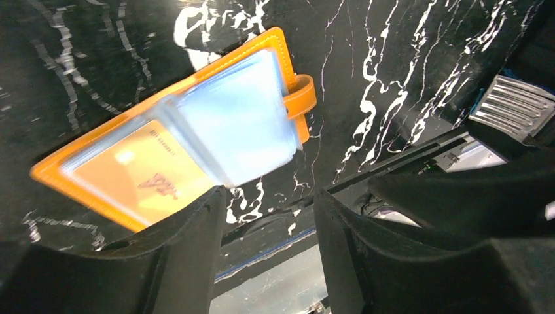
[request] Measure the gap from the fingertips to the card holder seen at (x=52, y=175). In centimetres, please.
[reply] Roughly 11.8 centimetres
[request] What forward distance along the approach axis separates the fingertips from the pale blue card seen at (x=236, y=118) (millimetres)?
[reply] Roughly 55 millimetres
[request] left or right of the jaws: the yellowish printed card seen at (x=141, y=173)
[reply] Left
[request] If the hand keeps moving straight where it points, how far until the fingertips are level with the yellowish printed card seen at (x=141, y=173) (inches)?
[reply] Roughly 1.0 inches
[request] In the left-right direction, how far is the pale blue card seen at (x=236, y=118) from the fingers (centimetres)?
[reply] 2.1 centimetres left
